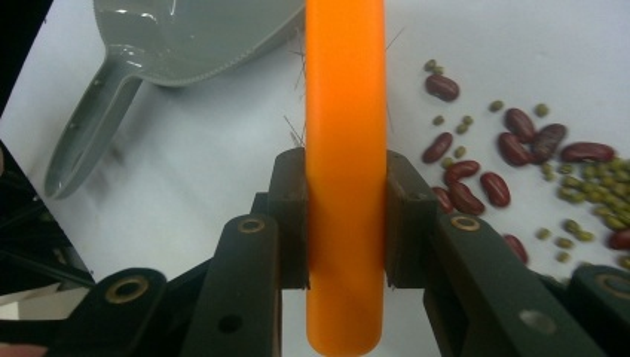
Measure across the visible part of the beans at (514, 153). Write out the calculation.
Real size ≈ 1.6 cm
Opposite edges: (499, 135), (524, 164)
Size in pixels = sqrt((524 - 499)^2 + (164 - 135)^2) = 38 px
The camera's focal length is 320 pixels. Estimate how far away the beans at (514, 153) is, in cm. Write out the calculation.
Depth = focal length * real size / size in pixels = 320 * 1.6 / 38 = 13.5 cm
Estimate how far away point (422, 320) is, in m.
0.15
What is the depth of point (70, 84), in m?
0.27
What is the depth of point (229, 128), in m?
0.20
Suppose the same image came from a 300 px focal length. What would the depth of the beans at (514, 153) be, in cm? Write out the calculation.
Depth = focal length * real size / size in pixels = 300 * 1.6 / 38 = 12.6 cm
